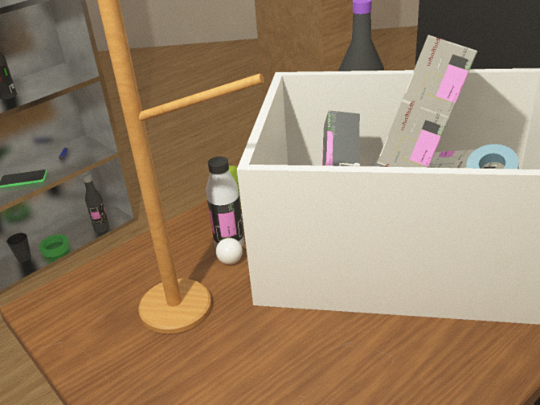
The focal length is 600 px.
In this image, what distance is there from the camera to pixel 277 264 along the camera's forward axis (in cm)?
78.6

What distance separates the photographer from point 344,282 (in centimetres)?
78.5

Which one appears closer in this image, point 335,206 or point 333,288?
point 335,206

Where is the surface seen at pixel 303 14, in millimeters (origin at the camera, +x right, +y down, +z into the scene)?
(123, -697, 2225)

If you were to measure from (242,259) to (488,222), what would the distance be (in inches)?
14.68

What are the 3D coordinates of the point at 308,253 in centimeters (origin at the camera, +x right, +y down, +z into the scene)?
(4.9, 6.5, 76.7)

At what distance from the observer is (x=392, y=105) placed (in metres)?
0.944

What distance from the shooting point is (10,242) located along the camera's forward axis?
211.2 centimetres

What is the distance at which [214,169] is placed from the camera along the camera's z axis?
86.5 cm

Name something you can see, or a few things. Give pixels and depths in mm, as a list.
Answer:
- box (427, 104): 733 mm
- ball (229, 251): 888 mm
- bottle (223, 202): 886 mm

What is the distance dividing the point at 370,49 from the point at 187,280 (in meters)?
0.480

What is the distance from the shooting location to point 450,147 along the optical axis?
3.179 ft

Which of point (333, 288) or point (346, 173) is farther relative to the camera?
point (333, 288)

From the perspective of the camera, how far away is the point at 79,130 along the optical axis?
7.426 feet

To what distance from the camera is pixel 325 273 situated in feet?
2.563

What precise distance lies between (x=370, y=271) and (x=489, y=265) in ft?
0.467

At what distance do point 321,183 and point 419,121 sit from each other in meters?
0.147
